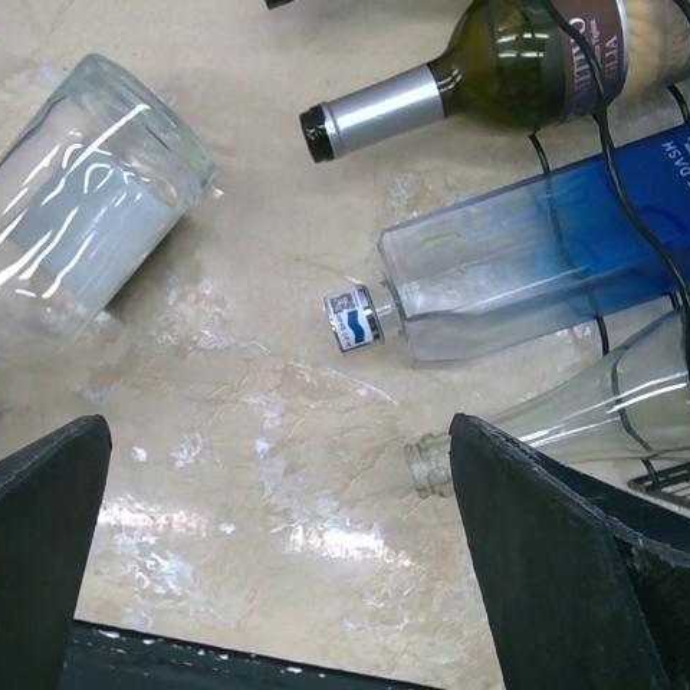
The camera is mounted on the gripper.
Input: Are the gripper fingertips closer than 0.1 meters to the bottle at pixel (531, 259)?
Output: No.
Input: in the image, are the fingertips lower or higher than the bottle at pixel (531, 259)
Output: Lower.
